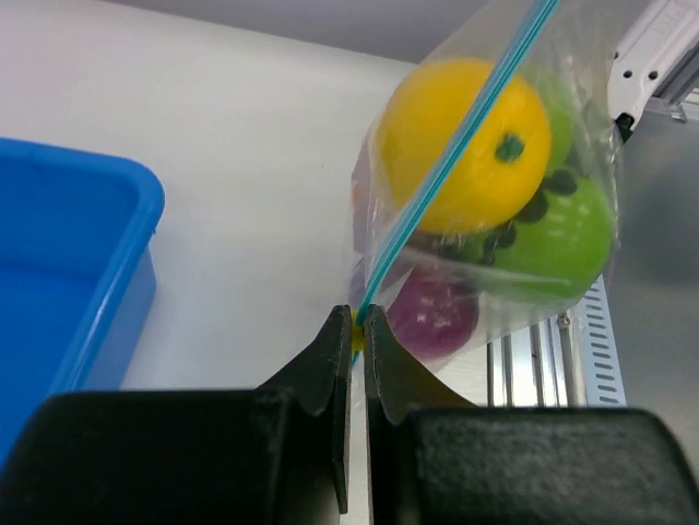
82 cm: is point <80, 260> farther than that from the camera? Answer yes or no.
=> No
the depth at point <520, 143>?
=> 17.1 cm
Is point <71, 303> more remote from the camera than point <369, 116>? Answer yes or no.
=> No
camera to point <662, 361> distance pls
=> 42.0 cm
